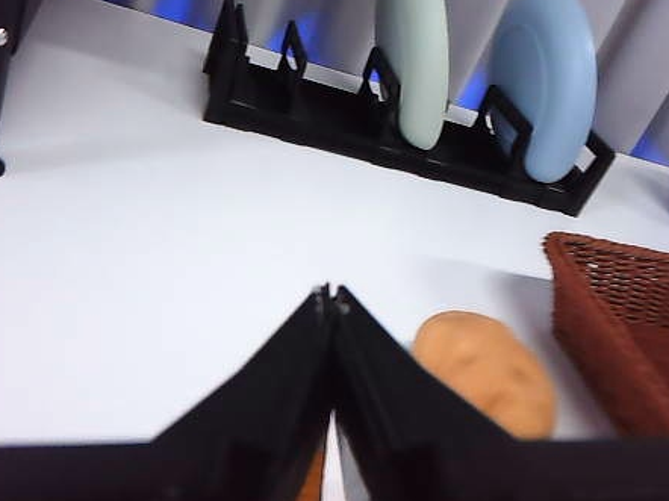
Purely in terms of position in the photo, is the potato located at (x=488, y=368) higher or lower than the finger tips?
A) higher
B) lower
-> B
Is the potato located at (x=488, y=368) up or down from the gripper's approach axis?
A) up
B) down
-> B
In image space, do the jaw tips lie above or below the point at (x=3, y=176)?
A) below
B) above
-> A
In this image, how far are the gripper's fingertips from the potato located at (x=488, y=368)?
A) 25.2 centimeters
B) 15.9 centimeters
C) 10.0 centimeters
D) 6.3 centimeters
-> A
